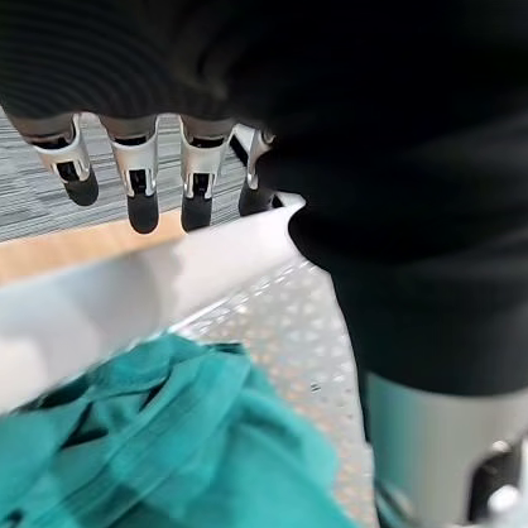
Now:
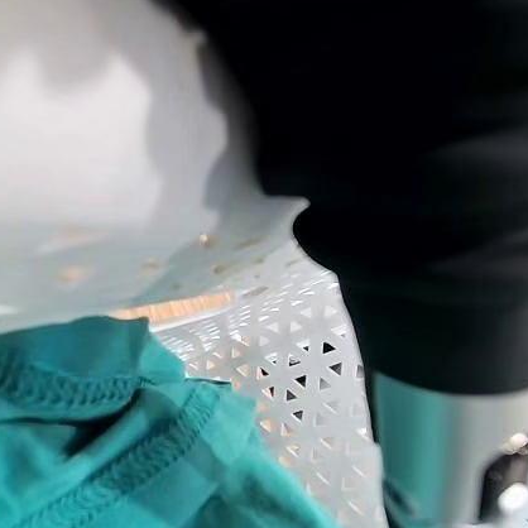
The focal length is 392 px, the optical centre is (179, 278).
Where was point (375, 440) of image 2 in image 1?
on the gripper
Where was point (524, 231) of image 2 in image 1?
on the gripper
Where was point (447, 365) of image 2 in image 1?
on the gripper
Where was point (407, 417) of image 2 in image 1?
on the gripper
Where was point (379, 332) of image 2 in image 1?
on the gripper
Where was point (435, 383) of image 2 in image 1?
on the gripper
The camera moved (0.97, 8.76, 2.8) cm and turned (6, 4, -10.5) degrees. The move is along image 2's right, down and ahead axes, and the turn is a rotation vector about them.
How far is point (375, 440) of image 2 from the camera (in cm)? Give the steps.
In image 1: it moves with the camera, so can't triangulate
Estimated depth: about 8.5 cm
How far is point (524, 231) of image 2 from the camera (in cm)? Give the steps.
In image 1: it moves with the camera, so can't triangulate
Estimated depth: about 4.9 cm
